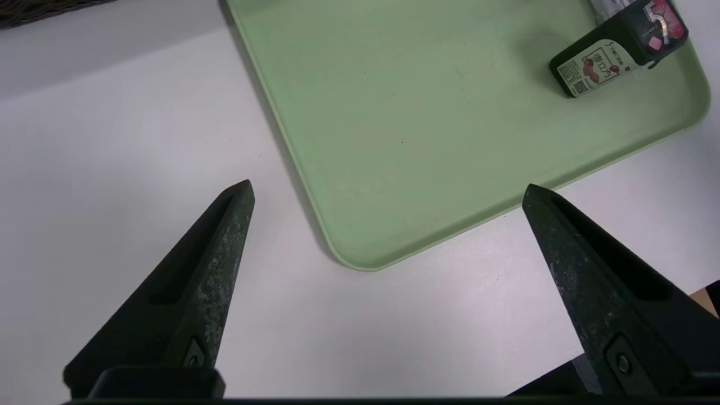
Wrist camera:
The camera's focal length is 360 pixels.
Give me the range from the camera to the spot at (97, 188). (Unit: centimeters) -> Roughly 26.6 cm from the viewpoint.
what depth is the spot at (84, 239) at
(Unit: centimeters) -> Its depth is about 26.3 cm.
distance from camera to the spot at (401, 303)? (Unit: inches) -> Estimated at 11.5 in.
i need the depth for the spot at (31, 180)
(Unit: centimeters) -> 26.1 cm.
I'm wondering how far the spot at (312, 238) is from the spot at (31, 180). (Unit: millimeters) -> 208 mm or so.
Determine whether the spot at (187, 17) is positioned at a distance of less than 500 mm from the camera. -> yes
